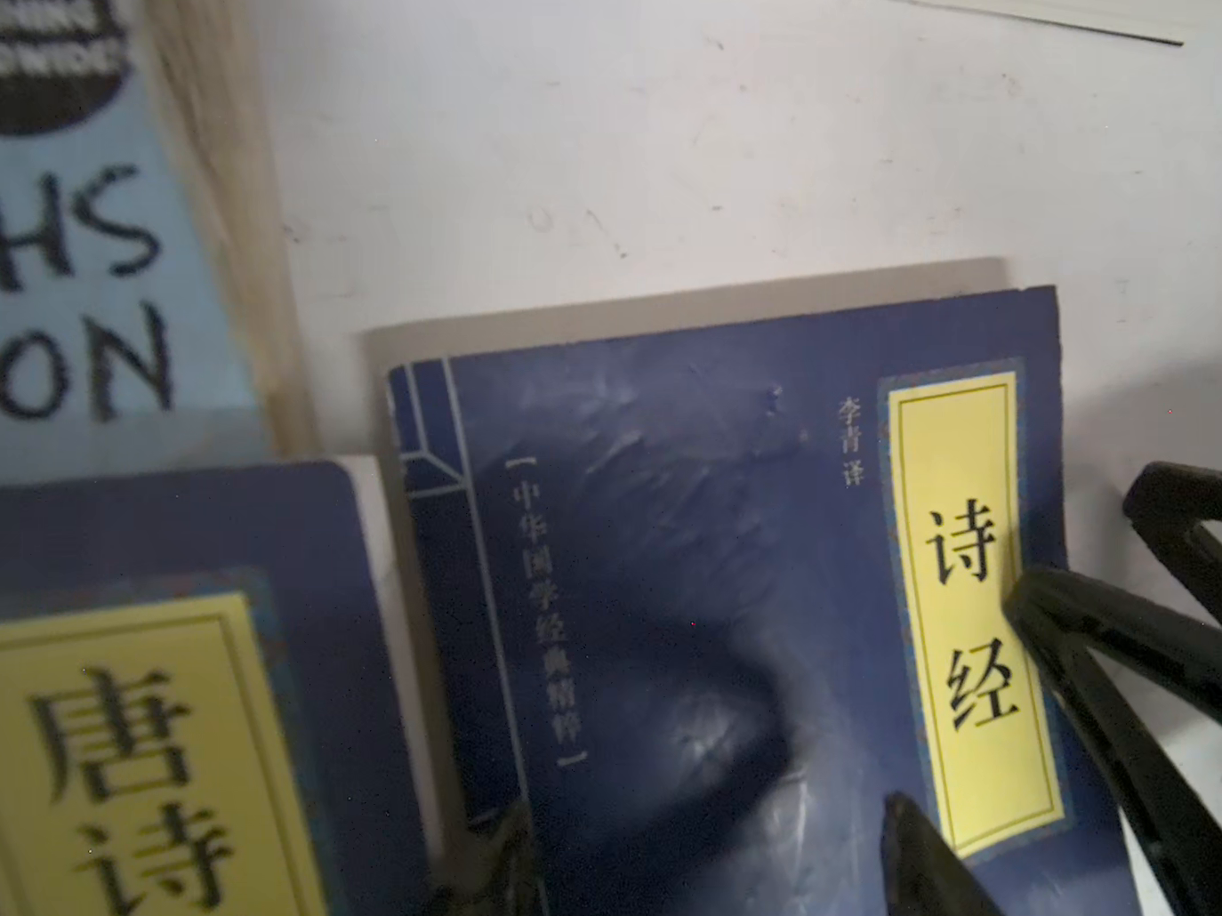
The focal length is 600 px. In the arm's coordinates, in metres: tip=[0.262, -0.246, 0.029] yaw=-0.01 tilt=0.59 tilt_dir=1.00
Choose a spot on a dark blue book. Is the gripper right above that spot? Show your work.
Dark blue book: at (136, 834)
Spot straight below the gripper: (674, 787)
Offset right in the picture ≈ -0.068 m
Offset up in the picture ≈ 0.015 m (as if seen from straight overhead; perspective puts the point's pixel below the landing spot)
Picture right, in the arm's axes = (cos(yaw), sin(yaw)) = (cos(-0.01), sin(-0.01)) = (1.000, -0.010)
Picture up, in the arm's axes = (-sin(yaw), cos(yaw)) = (0.010, 1.000)
Move = offset right × picture right + offset up × picture up = -0.068 × (1.000, -0.010) + 0.015 × (0.010, 1.000) = (-0.068, 0.016) m
New position = tip + move = (0.262, -0.246) + (-0.068, 0.016) = (0.194, -0.230) m
Distance to move = √((-0.068)² + 0.016²) = 0.070 m
Lined up (within 0.02 m)? 0.070 ≥ 0.02, so no
